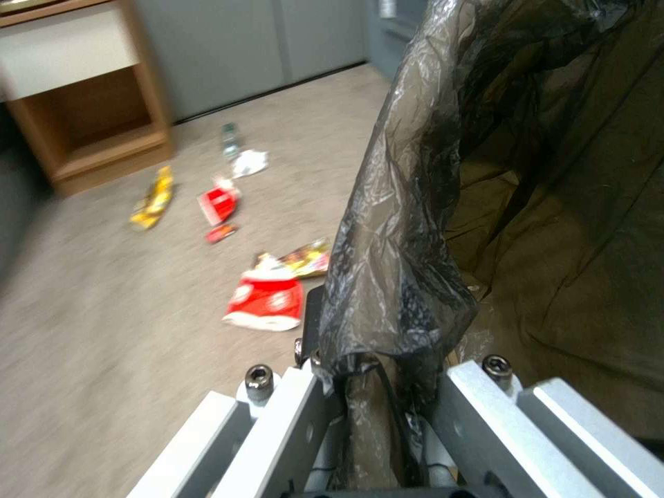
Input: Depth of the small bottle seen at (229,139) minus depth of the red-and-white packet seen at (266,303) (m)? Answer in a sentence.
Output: The small bottle seen at (229,139) is farther from the camera than the red-and-white packet seen at (266,303) by 0.454 meters.
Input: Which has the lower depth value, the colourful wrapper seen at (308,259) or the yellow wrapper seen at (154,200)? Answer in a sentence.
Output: Of the yellow wrapper seen at (154,200) and the colourful wrapper seen at (308,259), the one nearer the lens is the colourful wrapper.
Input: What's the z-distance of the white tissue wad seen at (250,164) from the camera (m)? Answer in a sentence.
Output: Relative to the camera, the white tissue wad seen at (250,164) sits at a depth of 1.058 meters.
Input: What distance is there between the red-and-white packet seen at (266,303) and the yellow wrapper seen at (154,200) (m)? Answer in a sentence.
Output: The red-and-white packet seen at (266,303) and the yellow wrapper seen at (154,200) are 0.470 meters apart.
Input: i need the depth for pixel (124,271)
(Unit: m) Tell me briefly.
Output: From the lens, pixel (124,271) is about 0.772 meters away.
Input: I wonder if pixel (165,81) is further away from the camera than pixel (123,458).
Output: Yes
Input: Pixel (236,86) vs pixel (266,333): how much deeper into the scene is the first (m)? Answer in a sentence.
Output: Along the optical axis, pixel (236,86) lies beyond pixel (266,333) by 0.761 meters.
